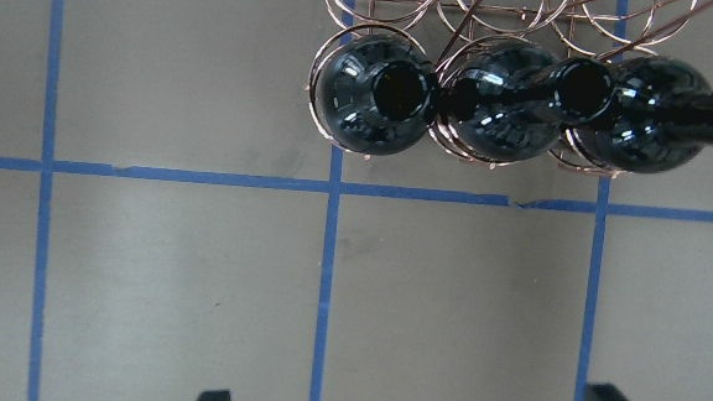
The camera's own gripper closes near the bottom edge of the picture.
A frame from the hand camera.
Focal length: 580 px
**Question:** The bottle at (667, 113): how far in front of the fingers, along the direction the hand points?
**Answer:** 17.0 cm or so.

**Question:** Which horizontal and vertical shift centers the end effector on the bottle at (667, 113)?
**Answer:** 15.9 cm to the right and 8.1 cm up.

